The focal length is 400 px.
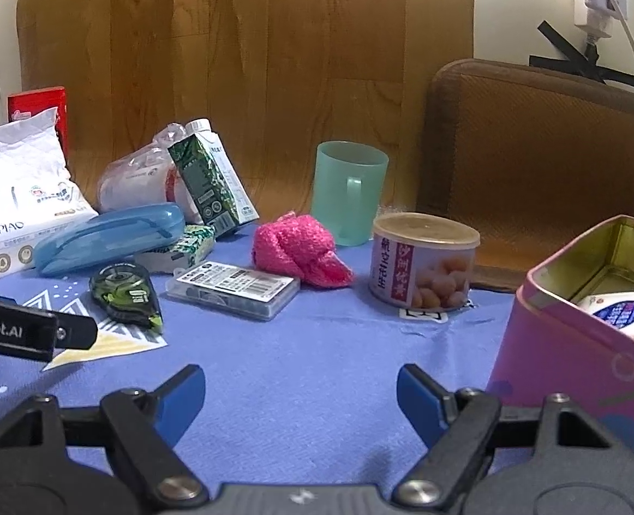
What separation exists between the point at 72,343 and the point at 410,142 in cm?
44.3

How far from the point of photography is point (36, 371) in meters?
0.18

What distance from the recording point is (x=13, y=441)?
2.40 inches

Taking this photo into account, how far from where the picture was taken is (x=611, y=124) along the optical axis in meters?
0.39

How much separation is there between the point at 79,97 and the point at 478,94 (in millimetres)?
600

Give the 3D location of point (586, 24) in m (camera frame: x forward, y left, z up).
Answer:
(0.357, -0.333, 0.289)

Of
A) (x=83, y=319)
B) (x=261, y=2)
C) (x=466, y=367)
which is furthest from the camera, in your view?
(x=261, y=2)

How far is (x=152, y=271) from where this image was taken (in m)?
0.32

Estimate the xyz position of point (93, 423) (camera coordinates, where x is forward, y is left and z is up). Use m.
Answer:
(0.077, 0.051, -0.037)

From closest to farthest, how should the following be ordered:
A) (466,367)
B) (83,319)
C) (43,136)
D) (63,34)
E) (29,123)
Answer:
(83,319), (466,367), (29,123), (43,136), (63,34)

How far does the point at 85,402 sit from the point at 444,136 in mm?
448

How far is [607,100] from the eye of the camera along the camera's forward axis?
38.9 centimetres

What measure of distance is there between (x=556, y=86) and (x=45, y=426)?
0.55 metres

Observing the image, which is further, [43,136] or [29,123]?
[43,136]

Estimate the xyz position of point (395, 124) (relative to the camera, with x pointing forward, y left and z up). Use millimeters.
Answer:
(491, -100, 169)

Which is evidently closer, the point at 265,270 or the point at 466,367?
the point at 466,367

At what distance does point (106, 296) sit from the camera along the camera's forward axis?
256 millimetres

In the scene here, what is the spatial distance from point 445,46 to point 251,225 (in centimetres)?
32.9

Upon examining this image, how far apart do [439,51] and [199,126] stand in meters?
0.30

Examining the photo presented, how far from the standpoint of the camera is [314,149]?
20.62 inches

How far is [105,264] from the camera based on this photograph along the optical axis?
0.32 meters

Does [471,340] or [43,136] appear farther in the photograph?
[43,136]

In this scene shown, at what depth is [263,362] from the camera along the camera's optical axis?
0.22 meters
